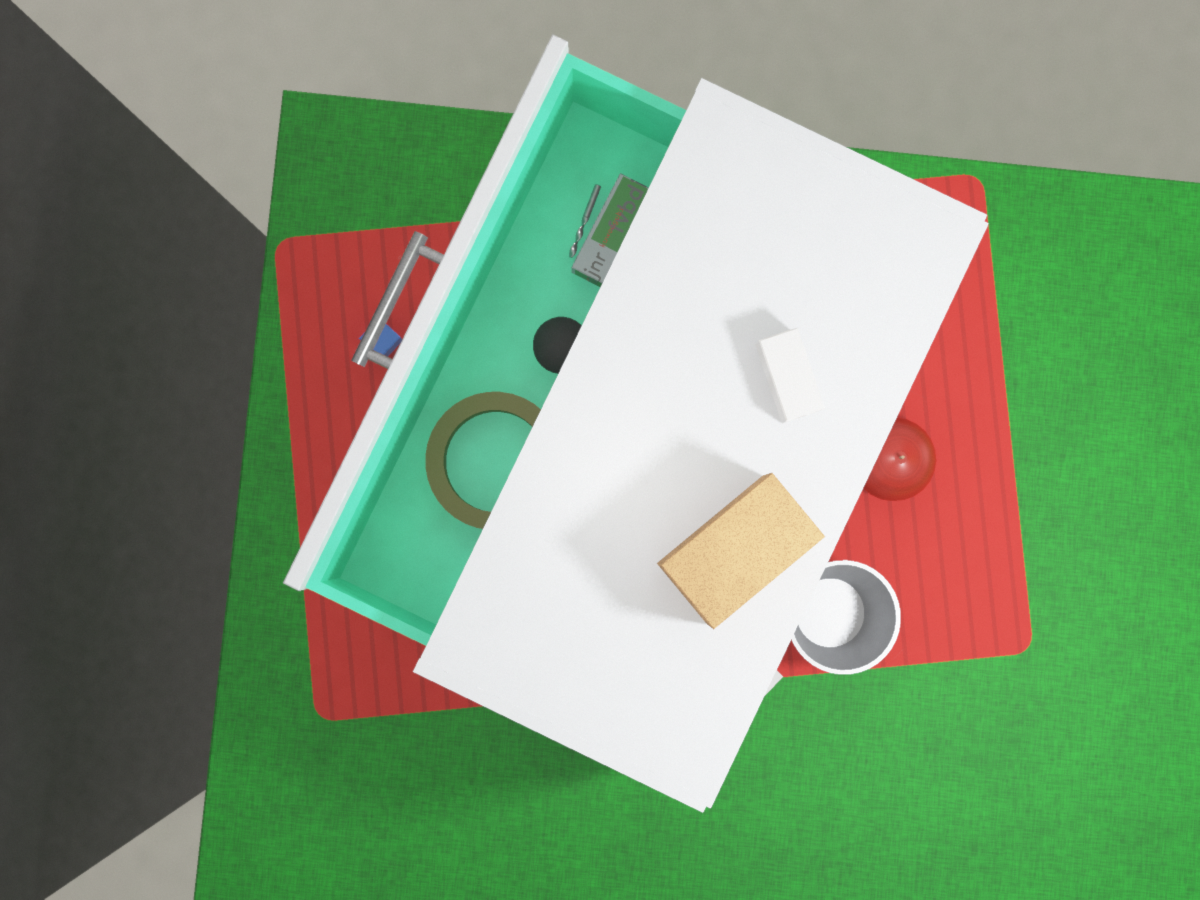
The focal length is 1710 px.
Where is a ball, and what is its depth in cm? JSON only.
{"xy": [555, 342], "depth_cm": 125.5}
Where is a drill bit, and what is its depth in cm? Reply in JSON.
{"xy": [585, 218], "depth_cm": 129.8}
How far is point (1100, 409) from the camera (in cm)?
144.4
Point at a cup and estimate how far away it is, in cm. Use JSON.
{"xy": [848, 619], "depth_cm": 142.9}
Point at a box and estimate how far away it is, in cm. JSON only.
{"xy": [741, 550], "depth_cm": 110.1}
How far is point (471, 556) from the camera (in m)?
1.160
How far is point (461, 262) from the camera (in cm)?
119.0
